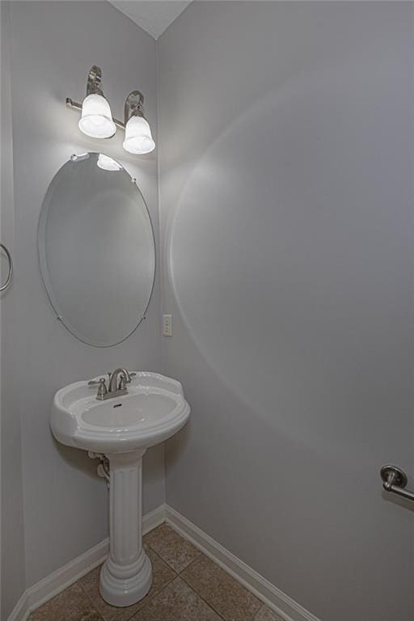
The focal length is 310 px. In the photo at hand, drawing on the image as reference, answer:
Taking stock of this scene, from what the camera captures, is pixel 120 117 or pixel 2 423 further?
pixel 120 117

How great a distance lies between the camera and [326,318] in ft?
3.54

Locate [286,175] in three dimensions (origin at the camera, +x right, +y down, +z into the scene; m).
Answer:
(0.30, -0.51, 1.17)

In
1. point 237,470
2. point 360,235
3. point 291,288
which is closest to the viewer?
point 360,235

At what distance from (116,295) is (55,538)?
1118 mm

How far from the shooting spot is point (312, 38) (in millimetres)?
1079

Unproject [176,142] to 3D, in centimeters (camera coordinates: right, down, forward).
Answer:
(-16, -88, 161)

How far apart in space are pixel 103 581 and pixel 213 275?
143 centimetres

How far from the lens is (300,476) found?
1.18m

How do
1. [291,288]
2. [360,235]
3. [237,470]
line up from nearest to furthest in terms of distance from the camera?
[360,235] < [291,288] < [237,470]

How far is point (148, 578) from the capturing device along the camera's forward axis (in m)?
1.37

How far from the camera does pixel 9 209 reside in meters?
1.18

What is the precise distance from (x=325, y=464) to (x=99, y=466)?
102cm

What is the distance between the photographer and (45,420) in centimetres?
132

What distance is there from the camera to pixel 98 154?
146cm

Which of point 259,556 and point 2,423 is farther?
point 259,556

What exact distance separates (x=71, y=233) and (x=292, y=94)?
3.50 ft

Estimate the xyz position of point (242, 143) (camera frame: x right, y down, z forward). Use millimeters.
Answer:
(153, -709, 1310)

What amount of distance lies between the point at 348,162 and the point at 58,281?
122cm

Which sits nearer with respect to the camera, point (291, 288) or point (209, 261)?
point (291, 288)

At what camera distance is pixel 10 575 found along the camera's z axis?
115 centimetres

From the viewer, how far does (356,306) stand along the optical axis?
1007mm

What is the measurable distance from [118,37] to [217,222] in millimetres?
1082
